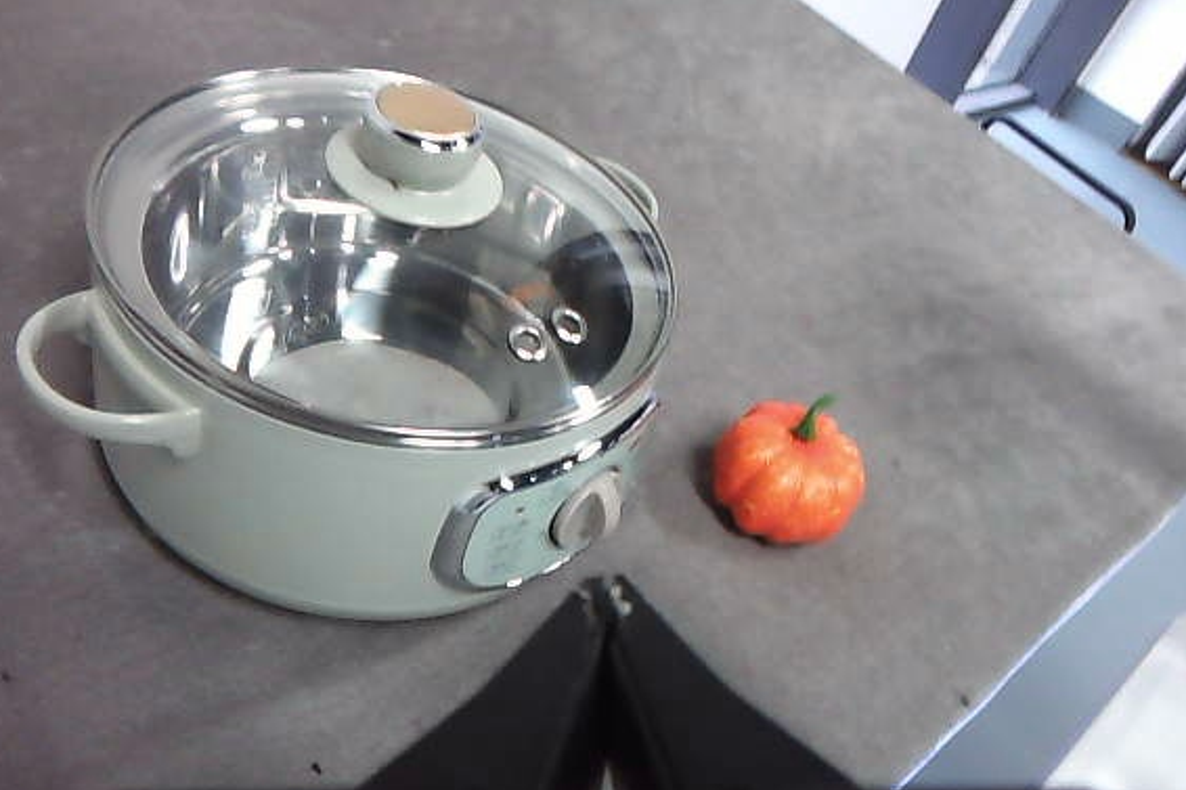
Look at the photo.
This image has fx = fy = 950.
(1) If you rescaled a life-size picture of the orange pumpkin to the real size of the lid, would it get smaller?
(1) yes
(2) no
Solution: 2
(2) If a laser pointer held at the lid put its dot on the orange pumpkin, in which direction across the image was it shining, right or left?
(1) left
(2) right
Solution: 2
(3) Suppose the lid was accidentally set down in the orange pumpkin's spot. To return it, should it go left or right in this view?
(1) left
(2) right
Solution: 1
(4) If the photo is trimmed a little at a time from the bottom, which of the orange pumpkin or the lid gets cut off first?
(1) the orange pumpkin
(2) the lid
Solution: 1
(5) Picture a shutter sliding up over the image from the bottom. Which gets covered first: the orange pumpkin or the lid?
(1) the orange pumpkin
(2) the lid
Solution: 1
